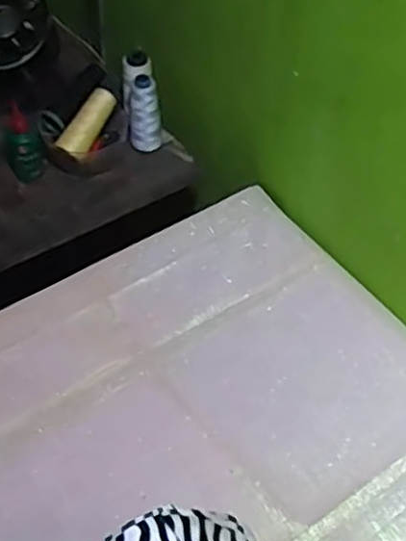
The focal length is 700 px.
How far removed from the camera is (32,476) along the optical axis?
2.363 feet

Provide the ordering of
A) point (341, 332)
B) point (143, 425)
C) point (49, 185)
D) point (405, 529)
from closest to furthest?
point (405, 529) < point (143, 425) < point (341, 332) < point (49, 185)

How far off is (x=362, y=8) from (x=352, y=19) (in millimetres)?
21

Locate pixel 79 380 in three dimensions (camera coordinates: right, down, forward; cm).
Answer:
(-14.0, 12.6, 80.4)

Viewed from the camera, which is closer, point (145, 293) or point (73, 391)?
point (73, 391)

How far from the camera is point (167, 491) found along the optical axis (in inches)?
28.37

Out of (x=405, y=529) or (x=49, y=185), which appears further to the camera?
(x=49, y=185)

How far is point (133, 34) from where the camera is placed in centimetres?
119.6

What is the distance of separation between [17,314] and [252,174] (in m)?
0.393

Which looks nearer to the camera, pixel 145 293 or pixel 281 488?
pixel 281 488

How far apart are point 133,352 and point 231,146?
1.307 feet

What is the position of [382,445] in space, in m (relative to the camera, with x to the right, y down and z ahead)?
(0.199, 0.194, 0.759)

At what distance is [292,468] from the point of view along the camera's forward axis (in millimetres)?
742

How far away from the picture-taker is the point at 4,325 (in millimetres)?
852

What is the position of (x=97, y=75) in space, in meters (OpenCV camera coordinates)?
(-0.155, -0.288, 1.073)

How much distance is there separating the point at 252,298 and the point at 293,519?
29.4 cm

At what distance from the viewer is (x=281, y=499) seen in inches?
28.24

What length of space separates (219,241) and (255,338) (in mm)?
166

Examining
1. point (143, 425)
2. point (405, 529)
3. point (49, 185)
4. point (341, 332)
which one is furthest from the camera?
point (49, 185)

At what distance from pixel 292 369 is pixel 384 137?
0.287m

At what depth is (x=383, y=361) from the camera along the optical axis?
837mm

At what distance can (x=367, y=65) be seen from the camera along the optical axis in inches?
30.40

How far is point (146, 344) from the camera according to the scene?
84.2 cm
